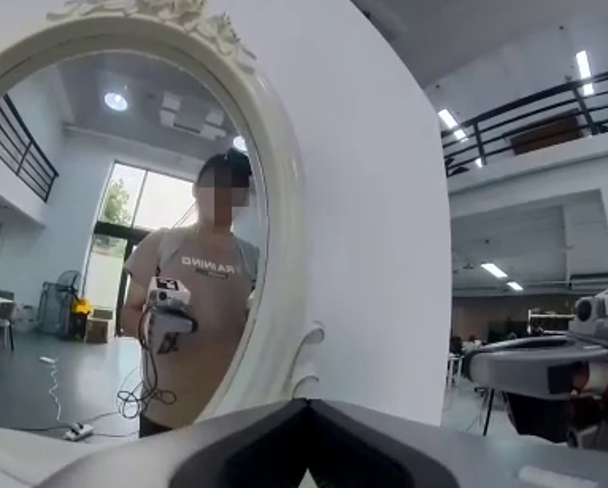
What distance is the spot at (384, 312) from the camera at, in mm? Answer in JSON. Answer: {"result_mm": 442}
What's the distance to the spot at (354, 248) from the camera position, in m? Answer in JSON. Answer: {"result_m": 0.408}
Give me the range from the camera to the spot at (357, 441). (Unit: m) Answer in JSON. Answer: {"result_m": 0.060}
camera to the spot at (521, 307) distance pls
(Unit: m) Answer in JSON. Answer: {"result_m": 3.794}
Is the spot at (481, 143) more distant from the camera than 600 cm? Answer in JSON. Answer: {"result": false}
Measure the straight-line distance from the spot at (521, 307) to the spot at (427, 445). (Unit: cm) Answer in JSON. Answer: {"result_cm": 588.5}
